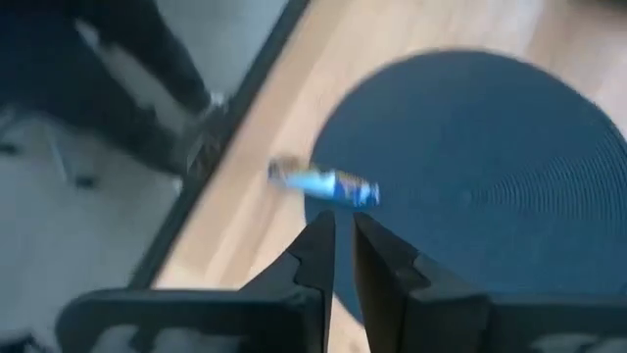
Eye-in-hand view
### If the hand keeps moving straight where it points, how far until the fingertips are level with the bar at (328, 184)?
230 mm

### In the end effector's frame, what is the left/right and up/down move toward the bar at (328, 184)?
right 7 mm, down 77 mm

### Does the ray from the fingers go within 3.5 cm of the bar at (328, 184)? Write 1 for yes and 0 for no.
0

